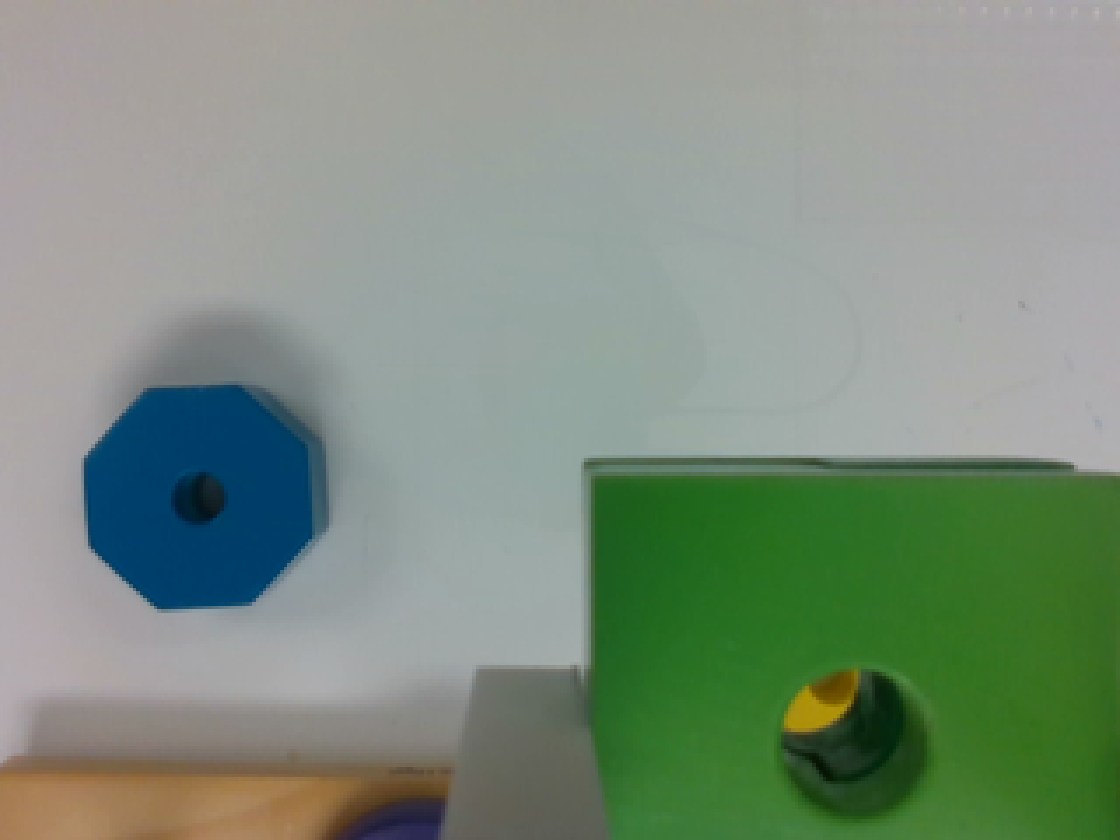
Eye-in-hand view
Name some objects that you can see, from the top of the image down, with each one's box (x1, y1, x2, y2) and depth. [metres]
blue octagonal block: [84, 385, 326, 609], 0.358 m
wooden board: [0, 760, 452, 840], 0.348 m

